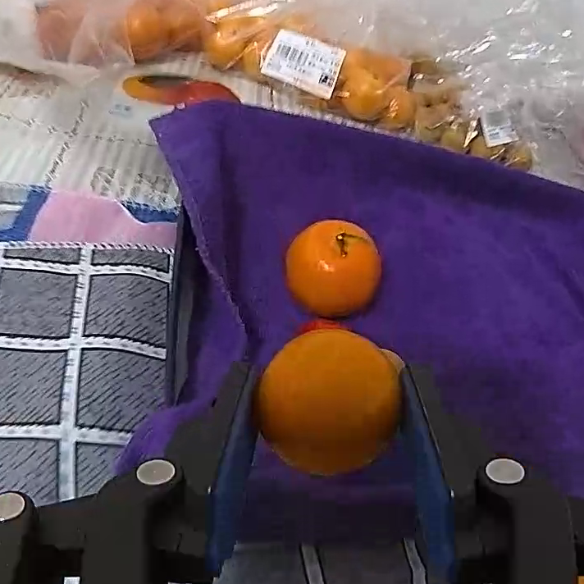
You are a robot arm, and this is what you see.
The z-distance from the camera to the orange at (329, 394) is 10.3cm.
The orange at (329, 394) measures 3.3cm across.
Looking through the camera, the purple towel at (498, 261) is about 30.1cm away.
